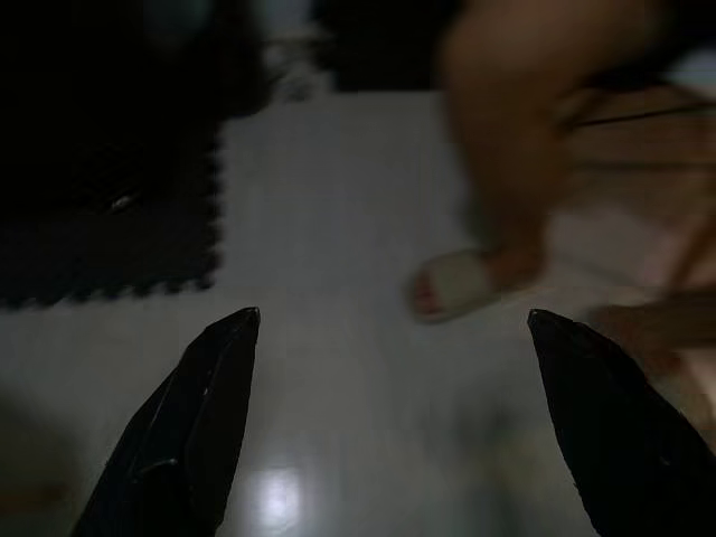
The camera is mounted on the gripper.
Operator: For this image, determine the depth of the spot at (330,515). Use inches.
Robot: 26.2 in
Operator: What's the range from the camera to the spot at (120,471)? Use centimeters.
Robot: 6.4 cm
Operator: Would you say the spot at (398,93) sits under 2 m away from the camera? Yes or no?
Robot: yes
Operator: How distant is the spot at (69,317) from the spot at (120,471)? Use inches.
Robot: 36.3 in
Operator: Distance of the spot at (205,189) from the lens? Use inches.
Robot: 35.7 in
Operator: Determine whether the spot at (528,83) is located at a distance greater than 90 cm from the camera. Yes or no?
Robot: no
